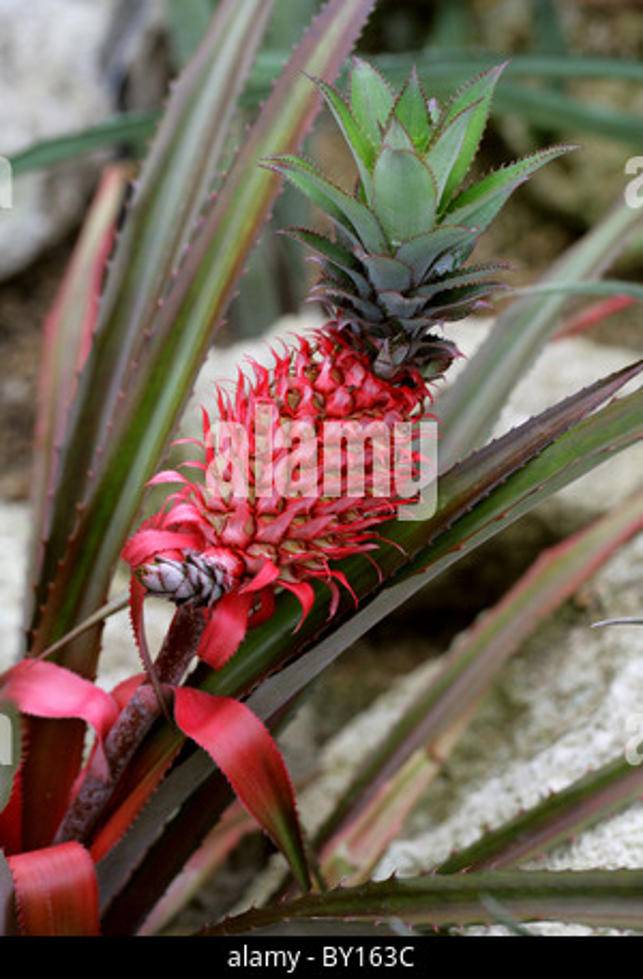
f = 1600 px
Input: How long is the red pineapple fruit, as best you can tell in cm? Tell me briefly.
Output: Probably 13.4 cm.
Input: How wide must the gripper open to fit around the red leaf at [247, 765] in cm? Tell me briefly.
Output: About 2.4 cm, judging by the image.
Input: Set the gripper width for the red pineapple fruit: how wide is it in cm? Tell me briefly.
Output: The red pineapple fruit: about 8.2 cm.
